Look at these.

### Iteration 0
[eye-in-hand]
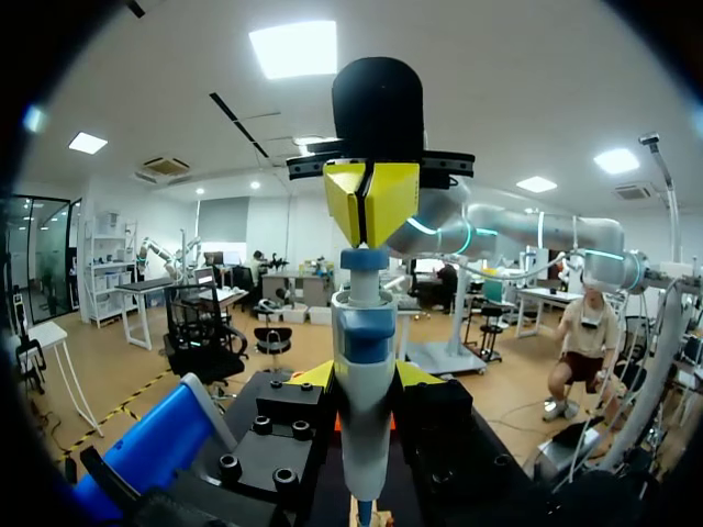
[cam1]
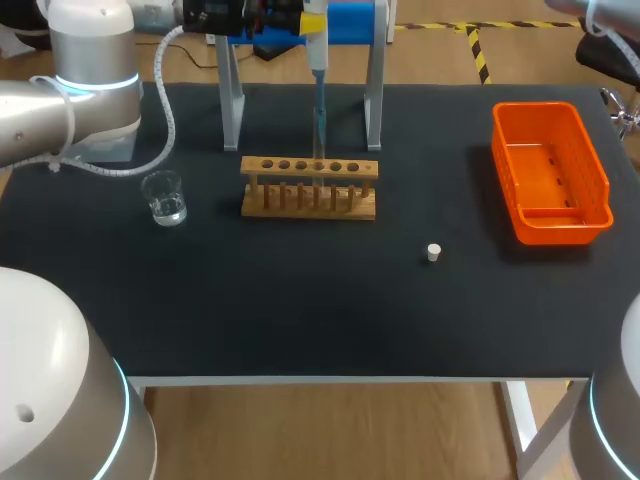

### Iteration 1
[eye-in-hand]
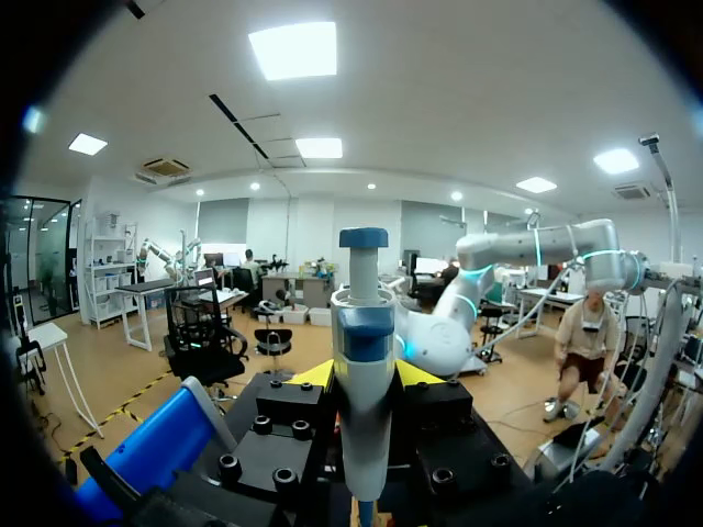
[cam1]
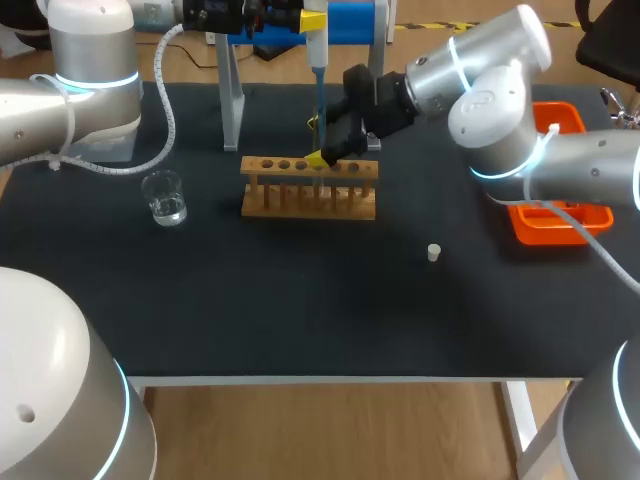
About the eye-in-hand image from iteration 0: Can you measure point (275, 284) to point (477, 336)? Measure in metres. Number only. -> 3.37
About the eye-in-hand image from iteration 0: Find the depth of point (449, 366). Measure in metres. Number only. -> 2.13
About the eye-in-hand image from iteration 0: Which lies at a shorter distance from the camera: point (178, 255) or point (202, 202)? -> point (178, 255)
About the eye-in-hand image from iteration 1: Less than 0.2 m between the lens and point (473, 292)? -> No
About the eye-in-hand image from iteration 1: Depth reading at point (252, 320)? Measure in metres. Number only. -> 3.65
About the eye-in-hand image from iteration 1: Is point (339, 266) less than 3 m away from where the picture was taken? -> No
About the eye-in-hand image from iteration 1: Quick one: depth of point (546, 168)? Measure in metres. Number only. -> 2.37
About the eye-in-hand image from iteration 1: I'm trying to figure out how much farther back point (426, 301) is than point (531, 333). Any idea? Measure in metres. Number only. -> 1.92
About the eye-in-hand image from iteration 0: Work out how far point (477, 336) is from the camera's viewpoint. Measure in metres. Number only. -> 3.15
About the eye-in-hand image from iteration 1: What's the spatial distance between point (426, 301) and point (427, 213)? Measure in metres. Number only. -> 2.14
